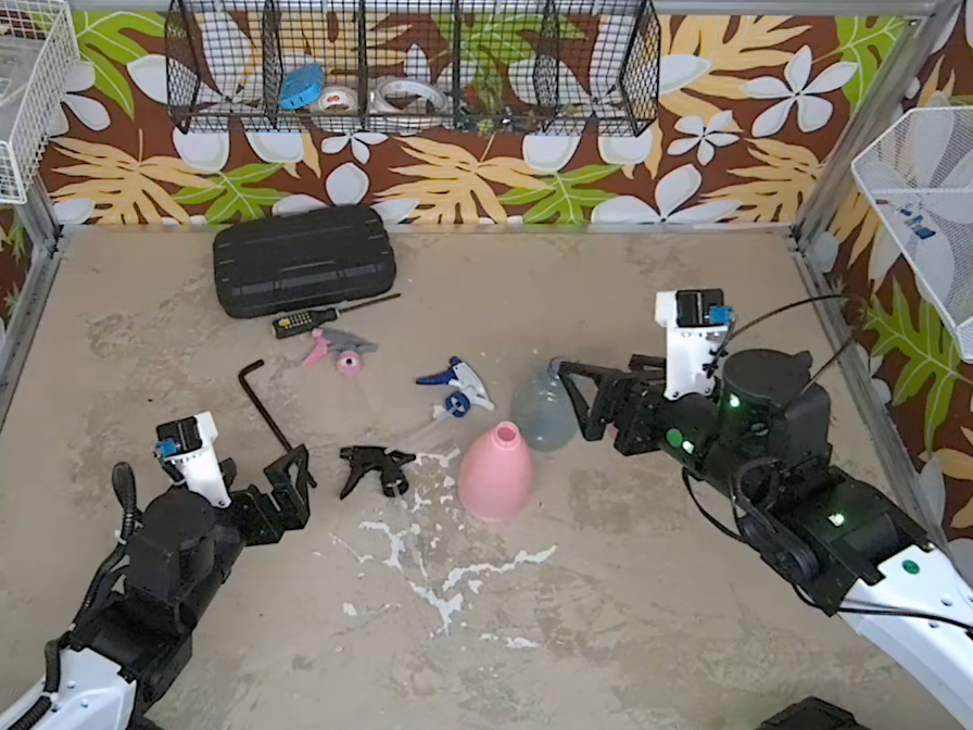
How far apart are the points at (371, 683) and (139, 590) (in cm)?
30.9
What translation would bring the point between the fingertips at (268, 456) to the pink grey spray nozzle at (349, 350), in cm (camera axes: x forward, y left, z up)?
22.4, -7.5, 10.1
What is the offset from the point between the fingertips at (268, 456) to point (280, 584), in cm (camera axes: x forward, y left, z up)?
6.3, -0.4, -15.8
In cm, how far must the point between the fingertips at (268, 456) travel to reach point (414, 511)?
20.3
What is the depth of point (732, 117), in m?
1.121
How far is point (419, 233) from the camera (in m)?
1.241
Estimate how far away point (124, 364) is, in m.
1.079
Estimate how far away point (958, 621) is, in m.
0.480
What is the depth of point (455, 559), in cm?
90.6
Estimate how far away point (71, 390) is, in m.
1.057
